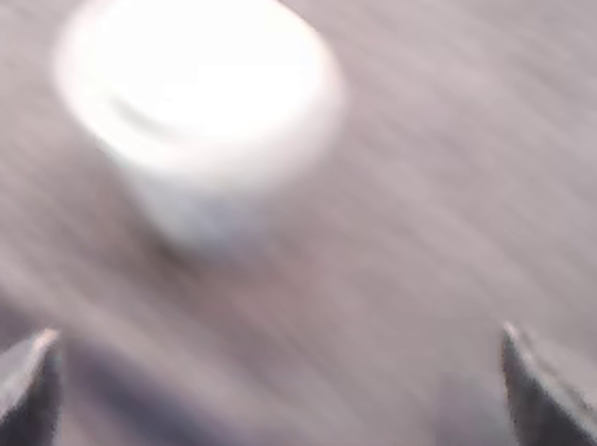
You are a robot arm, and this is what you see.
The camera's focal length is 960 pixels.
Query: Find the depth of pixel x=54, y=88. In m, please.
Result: I'd say 0.206 m.
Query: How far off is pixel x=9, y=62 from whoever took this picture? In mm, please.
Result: Estimated at 209 mm.
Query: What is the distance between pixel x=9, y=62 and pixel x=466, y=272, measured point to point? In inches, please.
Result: Looks like 4.3 in.
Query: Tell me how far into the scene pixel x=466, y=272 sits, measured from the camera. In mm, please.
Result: I'd estimate 186 mm.
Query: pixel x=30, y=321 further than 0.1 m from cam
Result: yes
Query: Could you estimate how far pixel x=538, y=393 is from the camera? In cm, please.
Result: 12.0 cm, roughly.
